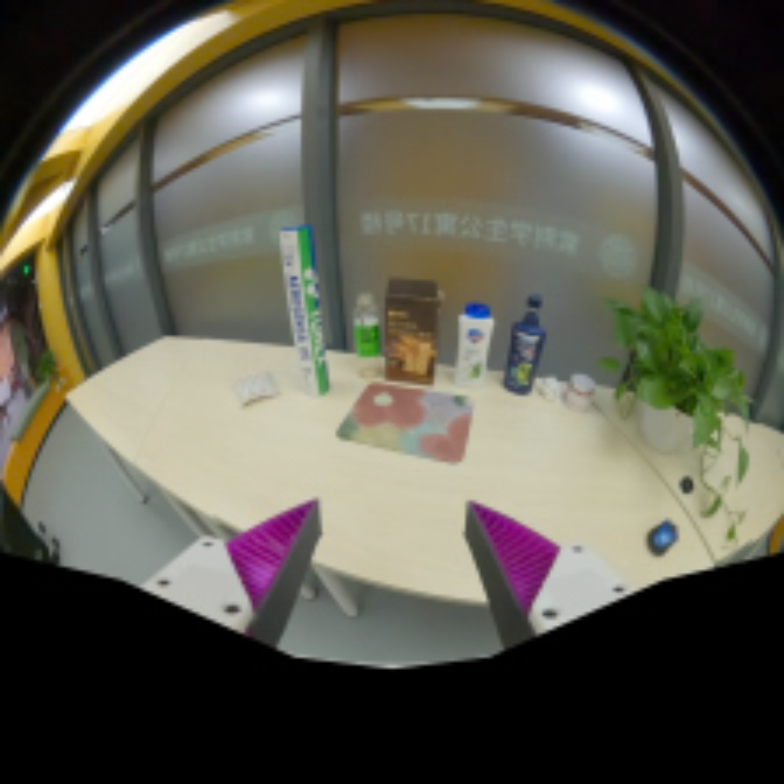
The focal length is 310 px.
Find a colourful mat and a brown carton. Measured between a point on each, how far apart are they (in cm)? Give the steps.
Colourful mat: at (404, 425), depth ≈ 62.5 cm
Brown carton: at (411, 330), depth ≈ 67.1 cm
Gap in the image plane ≈ 20.4 cm
Depth gap = 67.1 − 62.5 = 4.6 cm
Straight-line distance = √(gap in the image plane² + depth gap²) = √(20.4² + 4.6²) = 20.9 cm
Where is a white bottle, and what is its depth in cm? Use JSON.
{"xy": [474, 341], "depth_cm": 65.9}
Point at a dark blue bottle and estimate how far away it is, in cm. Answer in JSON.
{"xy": [526, 344], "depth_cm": 63.0}
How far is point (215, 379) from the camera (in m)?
0.793
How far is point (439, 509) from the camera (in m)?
0.459
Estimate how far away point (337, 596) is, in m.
0.754
